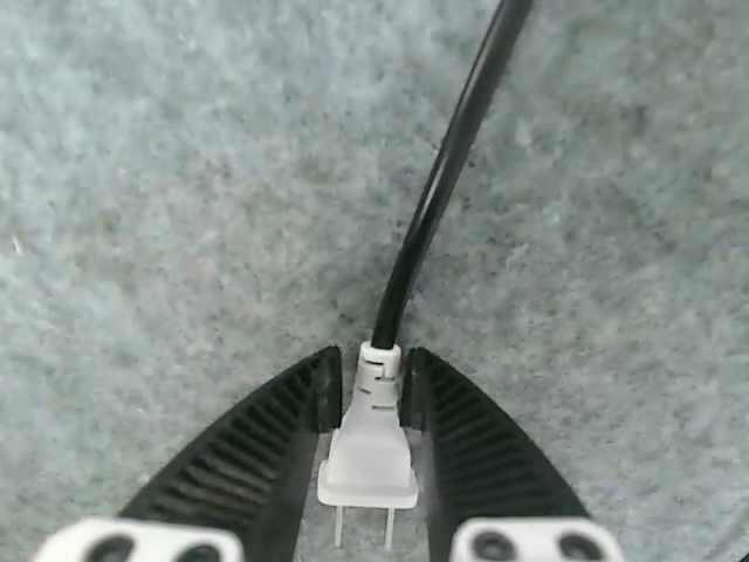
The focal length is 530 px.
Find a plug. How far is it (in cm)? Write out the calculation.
Location: (365, 473)
Edges: (367, 342), (367, 507)
Span in the image = 507 - 342 = 165 px
True span ~ 3.6 cm
Distance = focal length * true span / span in the image = 530 * 3.6 / 165 = 11.6 cm
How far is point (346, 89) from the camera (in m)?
0.104
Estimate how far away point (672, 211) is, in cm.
11.5
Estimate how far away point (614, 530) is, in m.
0.148
